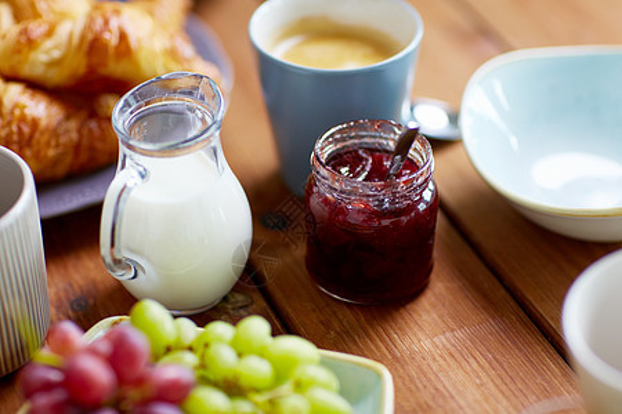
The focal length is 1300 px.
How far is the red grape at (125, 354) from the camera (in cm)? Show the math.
Opposite edges: (127, 324), (127, 384)
Physical size ~ 2.4 cm
Size in pixels = 384 - 324 = 60 px
Distance = focal length * physical size / size in pixels = 1300 * 2.4 / 60 = 52.0 cm
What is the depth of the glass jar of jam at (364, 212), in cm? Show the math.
Opposite edges: (371, 119), (371, 304)
Physical size ~ 9.3 cm
Size in pixels = 304 - 119 = 185 px
Distance = focal length * physical size / size in pixels = 1300 * 9.3 / 185 = 65.4 cm
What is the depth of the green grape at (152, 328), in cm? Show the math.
Opposite edges: (135, 303), (166, 352)
Physical size ~ 2.5 cm
Size in pixels = sqrt((166 - 135)**2 + (352 - 303)**2) = 58 px
Distance = focal length * physical size / size in pixels = 1300 * 2.5 / 58 = 56.0 cm
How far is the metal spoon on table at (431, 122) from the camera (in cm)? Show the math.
Opposite edges: (408, 119), (458, 119)
Physical size ~ 2.9 cm
Size in pixels = 458 - 408 = 50 px
Distance = focal length * physical size / size in pixels = 1300 * 2.9 / 50 = 75.4 cm
